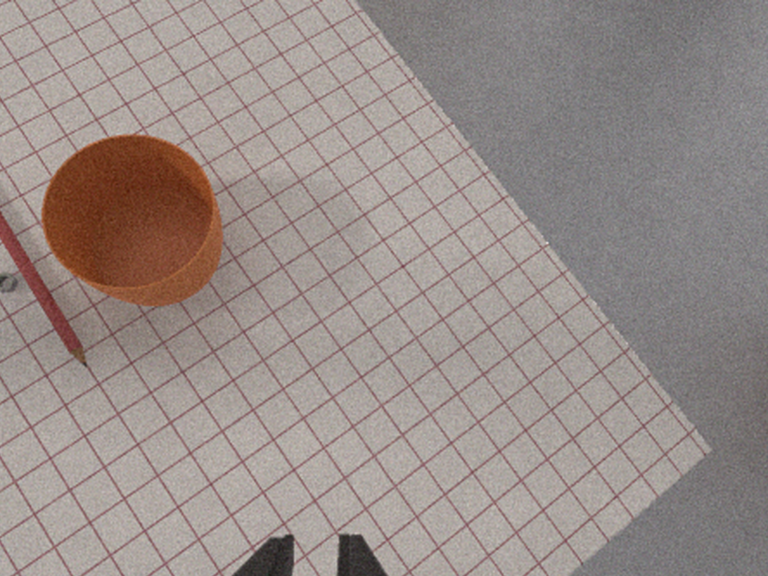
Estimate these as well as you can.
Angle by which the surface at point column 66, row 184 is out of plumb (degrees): 1°
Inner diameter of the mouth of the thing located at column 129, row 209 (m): 0.077 m
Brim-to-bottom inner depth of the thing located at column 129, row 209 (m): 0.045 m
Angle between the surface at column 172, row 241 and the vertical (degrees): 90°
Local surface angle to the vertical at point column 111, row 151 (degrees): 1°
